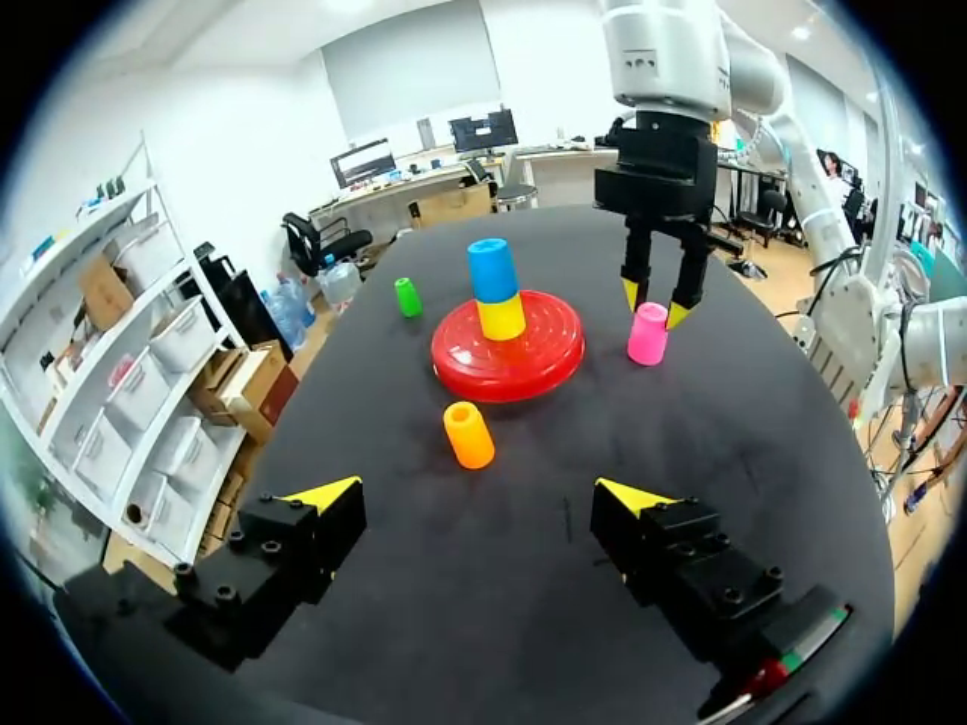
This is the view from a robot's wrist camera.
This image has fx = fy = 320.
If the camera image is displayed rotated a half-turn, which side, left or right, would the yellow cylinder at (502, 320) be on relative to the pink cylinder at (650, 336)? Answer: right
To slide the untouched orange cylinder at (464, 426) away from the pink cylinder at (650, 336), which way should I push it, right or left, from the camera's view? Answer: left
